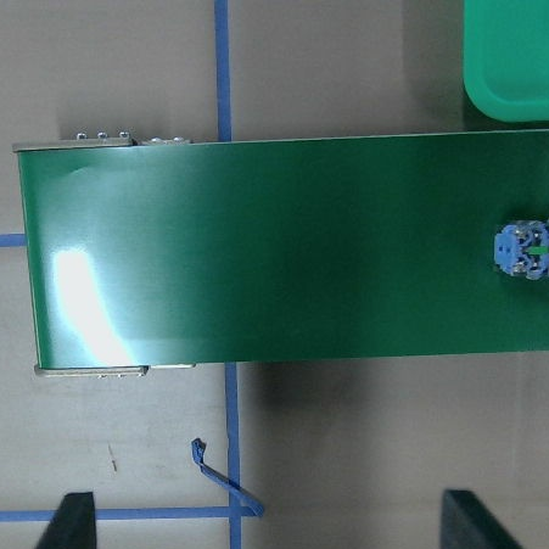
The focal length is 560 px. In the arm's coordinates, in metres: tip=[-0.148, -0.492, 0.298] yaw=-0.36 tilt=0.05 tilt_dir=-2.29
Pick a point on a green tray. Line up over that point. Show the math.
Green tray: pixel (538, 55)
Going straight down, the gripper lands at: (251, 327)
Offset right in the image ≈ 0.222 m
Offset up in the image ≈ 0.195 m
Image right, in the arm's axes = (cos(yaw), sin(yaw)) = (cos(-0.36), sin(-0.36)) = (0.936, -0.352)
Image up, in the arm's axes = (-sin(yaw), cos(yaw)) = (0.352, 0.936)
Move = offset right · image right + offset up · image up = 0.222 · (0.936, -0.352) + 0.195 · (0.352, 0.936) = (0.276, 0.104) m
New position = tip + move = (-0.148, -0.492) + (0.276, 0.104) = (0.128, -0.388) m
Length of the move = √(0.276² + 0.104²) = 0.295 m
Lined up to begin with (within 0.02 m)? 0.295 ≥ 0.02, so no
